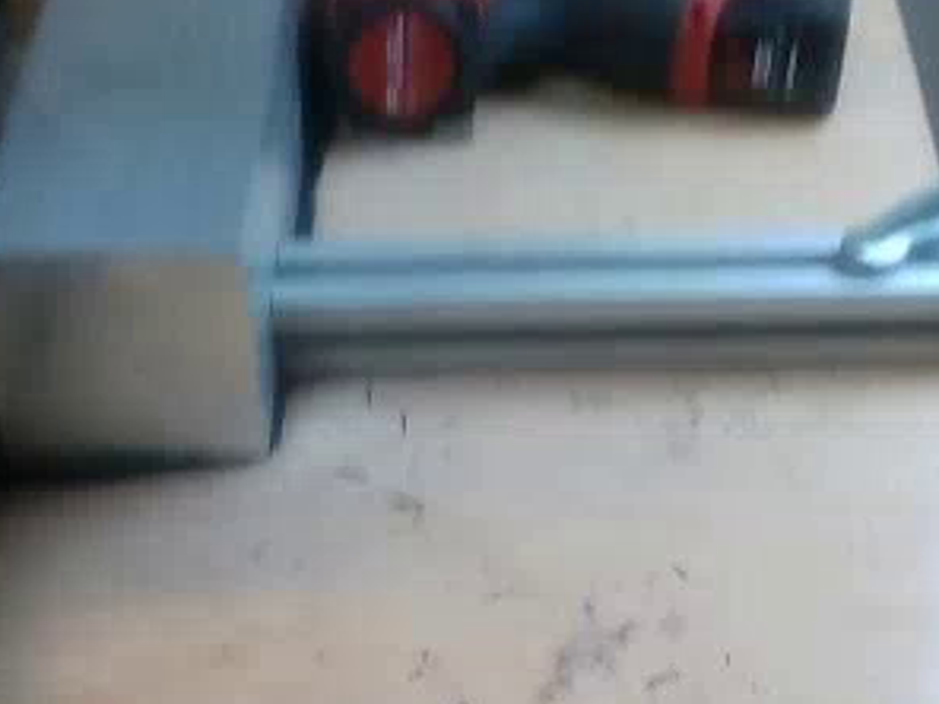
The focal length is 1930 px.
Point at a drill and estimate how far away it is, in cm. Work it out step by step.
Pixel: (439, 14)
Edges: (315, 7), (848, 7)
Apparent size = 848 - 315 = 533 px
Real size ≈ 19.0 cm
Distance = focal length · real size / apparent size = 1930 · 19.0 / 533 = 68.8 cm
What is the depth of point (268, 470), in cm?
58.4
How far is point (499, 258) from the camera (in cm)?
61.0
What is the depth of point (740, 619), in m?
0.535
